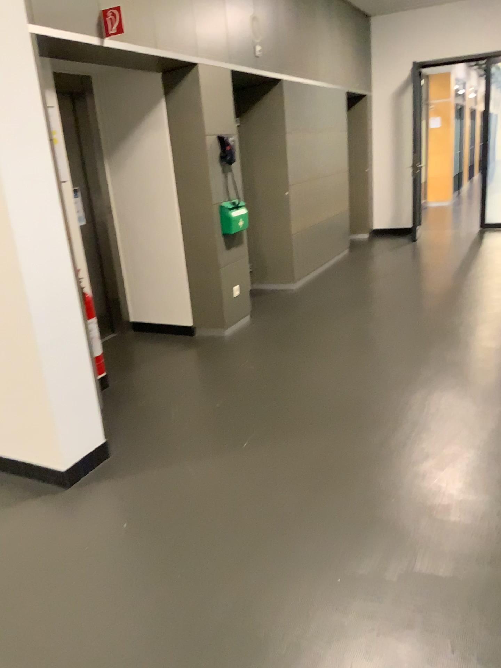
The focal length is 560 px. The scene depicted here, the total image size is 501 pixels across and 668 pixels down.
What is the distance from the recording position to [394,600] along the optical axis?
6.03ft

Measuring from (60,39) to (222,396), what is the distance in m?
2.20

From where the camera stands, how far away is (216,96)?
4.36 m

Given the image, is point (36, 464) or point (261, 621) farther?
point (36, 464)

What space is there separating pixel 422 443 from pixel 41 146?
7.42 feet

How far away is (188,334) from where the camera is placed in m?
4.74

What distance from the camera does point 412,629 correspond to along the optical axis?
172 centimetres

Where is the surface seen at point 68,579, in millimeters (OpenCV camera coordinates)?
(-672, 936, 2059)

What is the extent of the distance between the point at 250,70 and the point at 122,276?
79.8 inches

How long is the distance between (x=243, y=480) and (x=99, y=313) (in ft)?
9.13

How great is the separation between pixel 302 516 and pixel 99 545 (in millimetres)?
831

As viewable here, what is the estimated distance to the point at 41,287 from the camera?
8.04ft

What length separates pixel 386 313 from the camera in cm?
498

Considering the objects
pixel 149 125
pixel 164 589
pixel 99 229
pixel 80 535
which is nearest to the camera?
pixel 164 589

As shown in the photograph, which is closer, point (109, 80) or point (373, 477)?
point (373, 477)

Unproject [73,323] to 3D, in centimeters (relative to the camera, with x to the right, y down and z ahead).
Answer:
(-84, -1, 263)

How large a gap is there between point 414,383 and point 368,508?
137 cm

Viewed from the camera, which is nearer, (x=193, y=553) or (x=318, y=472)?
(x=193, y=553)

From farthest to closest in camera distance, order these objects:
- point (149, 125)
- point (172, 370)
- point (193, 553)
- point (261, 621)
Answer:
point (149, 125), point (172, 370), point (193, 553), point (261, 621)

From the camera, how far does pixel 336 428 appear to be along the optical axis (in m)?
3.02

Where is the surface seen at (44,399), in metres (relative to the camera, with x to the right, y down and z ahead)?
(-0.93, 0.33, 2.53)

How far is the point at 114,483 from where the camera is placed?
2.66 meters

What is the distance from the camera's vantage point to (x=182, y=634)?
1.77 meters
